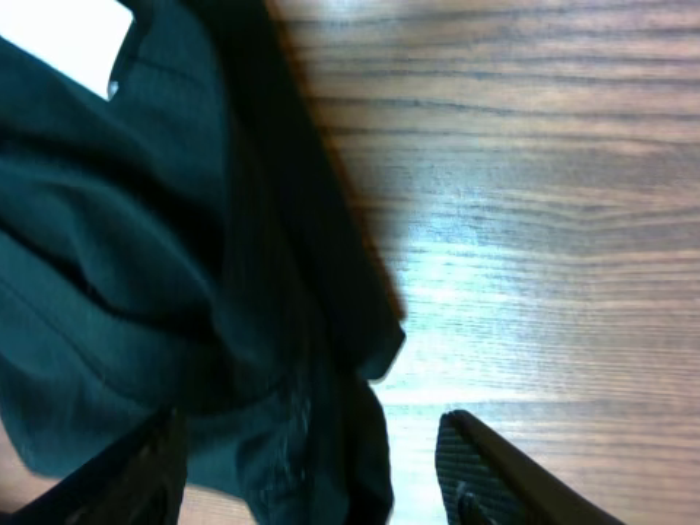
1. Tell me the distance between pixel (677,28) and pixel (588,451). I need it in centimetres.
Roughly 17.7 centimeters
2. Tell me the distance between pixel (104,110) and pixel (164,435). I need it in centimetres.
Roughly 12.4 centimeters
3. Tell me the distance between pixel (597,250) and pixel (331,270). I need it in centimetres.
Roughly 9.2 centimeters
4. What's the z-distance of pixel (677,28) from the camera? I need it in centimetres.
Roughly 13.0 centimeters
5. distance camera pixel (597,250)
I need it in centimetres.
Roughly 16.8 centimeters
